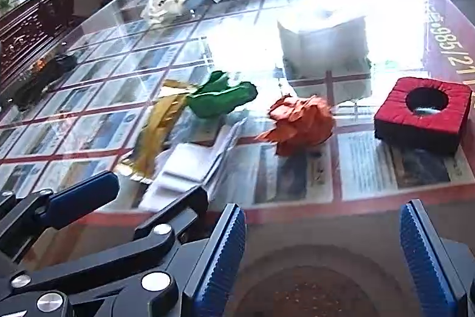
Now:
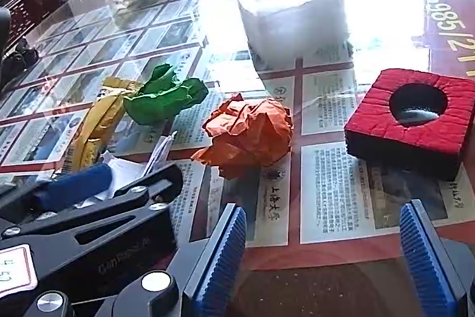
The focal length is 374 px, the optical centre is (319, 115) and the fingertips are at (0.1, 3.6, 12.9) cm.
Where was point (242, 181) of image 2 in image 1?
[293, 158]
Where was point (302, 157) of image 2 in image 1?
[339, 142]
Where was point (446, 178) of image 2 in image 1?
[449, 154]
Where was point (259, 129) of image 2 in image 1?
[311, 116]
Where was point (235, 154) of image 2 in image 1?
[293, 135]
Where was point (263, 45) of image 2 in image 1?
[301, 58]
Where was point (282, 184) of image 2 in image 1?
[324, 160]
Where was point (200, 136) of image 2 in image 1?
[253, 127]
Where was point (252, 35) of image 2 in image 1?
[290, 50]
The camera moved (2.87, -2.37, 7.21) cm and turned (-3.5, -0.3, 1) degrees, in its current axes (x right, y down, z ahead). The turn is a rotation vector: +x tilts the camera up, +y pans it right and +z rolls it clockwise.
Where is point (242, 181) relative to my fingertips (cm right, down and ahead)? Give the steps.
Same point in image 1: (293, 158)
Lens distortion: small
Without the rotation = (293, 158) rotated by (3.5, 0.3, -1) degrees = (296, 135)
Shift in x = 296 - 242 = 54 px
Pixels from centre = 296 - 319 = -23 px
Depth = (focal length * move right - pixels from centre * move ahead) / shift = (374 * 2.87 - (-23) * 7.21) / 54 = (1073.38 - (-165.83)) / 54 = 1239.21 / 54 = 22.9 cm
Right of the camera ~ -4.9 cm
Down from the camera ~ 4.1 cm
Offset = (right, down, depth) - fingertips = (-4.9, 4.1, 22.9) - (0.1, 3.6, 12.9) = (-5.0, 0.5, 10.0) cm
Is that point where the fingertips would close? no
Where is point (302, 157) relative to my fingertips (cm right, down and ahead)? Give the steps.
Same point in image 1: (339, 142)
Lens distortion: small
Without the rotation = (339, 142) rotated by (3.5, 0.3, -1) degrees = (341, 119)
Shift in x = 341 - 302 = 39 px
Pixels from centre = 341 - 319 = 22 px
Depth = (focal length * move right - pixels from centre * move ahead) / shift = (374 * 2.87 - 22 * 7.21) / 39 = (1073.38 - 158.62) / 39 = 914.76 / 39 = 23.5 cm
Right of the camera = (x - centre x) * depth / focal length = (302 - 319) * 23.5 / 374 = -1.1 cm
Down from the camera = (y - centre y) * depth / focal length = (157 - 115) * 23.5 / 374 = 2.6 cm
Offset = (right, down, depth) - fingertips = (-1.1, 2.6, 23.5) - (0.1, 3.6, 12.9) = (-1.2, -1.0, 10.6) cm
Is that point where the fingertips would close? no
